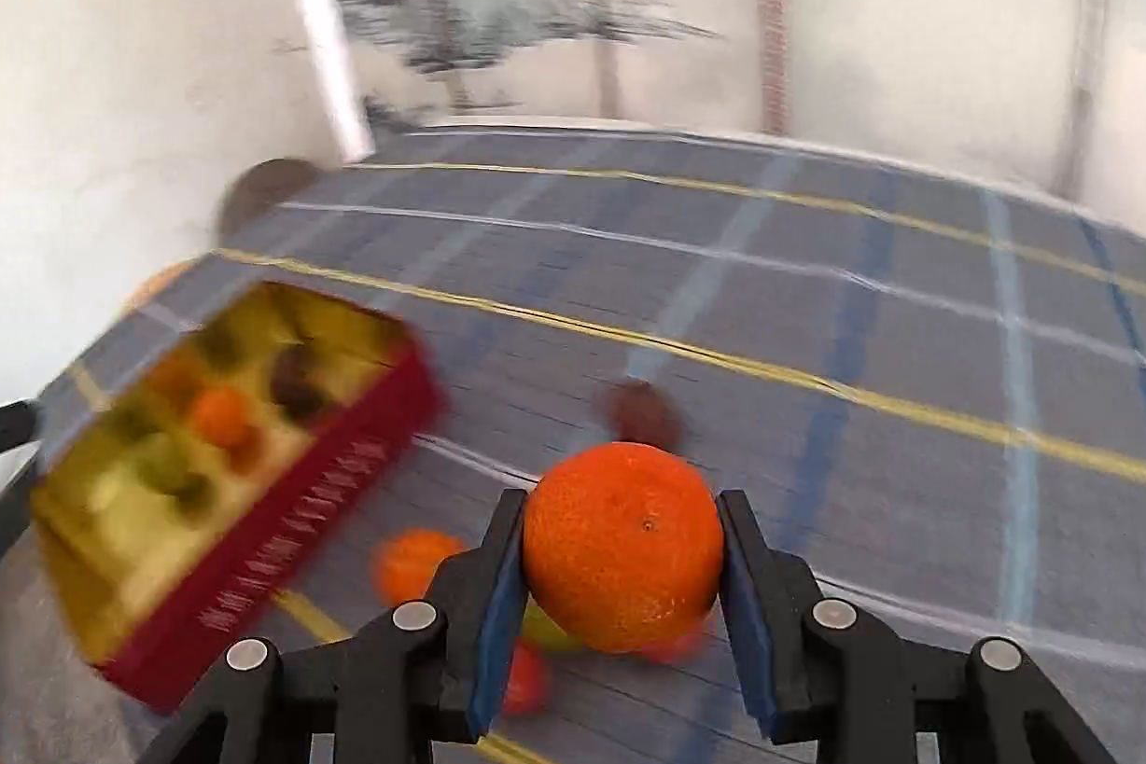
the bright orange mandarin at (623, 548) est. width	4 centimetres.
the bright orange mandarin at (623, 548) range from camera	9 centimetres.
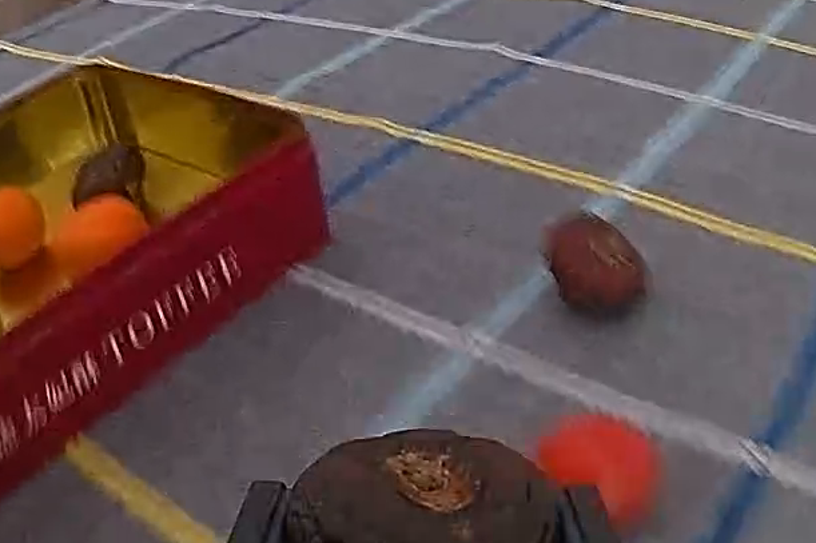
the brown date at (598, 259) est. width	3 centimetres.
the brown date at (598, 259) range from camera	27 centimetres.
